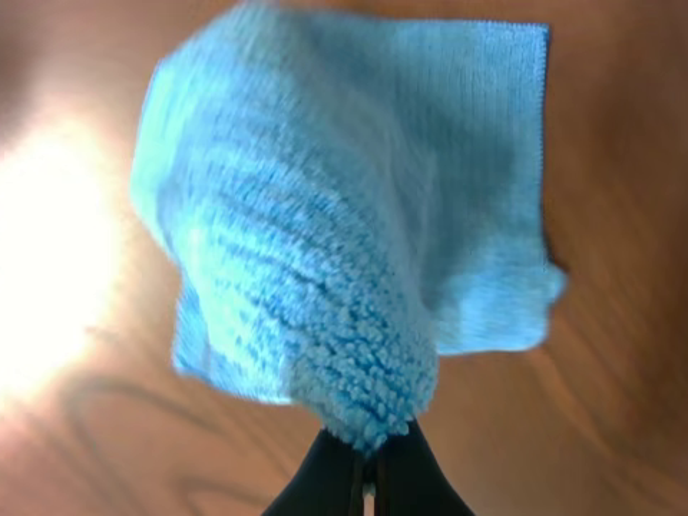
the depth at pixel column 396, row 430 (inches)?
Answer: 2.9 inches
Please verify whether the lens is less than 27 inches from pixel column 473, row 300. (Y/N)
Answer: Y
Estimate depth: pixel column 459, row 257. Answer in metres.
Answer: 0.295 metres
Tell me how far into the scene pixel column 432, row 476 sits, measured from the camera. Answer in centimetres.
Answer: 6.0 centimetres
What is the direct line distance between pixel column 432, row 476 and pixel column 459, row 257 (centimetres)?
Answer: 24.5 centimetres
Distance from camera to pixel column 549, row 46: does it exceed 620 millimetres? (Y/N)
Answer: N
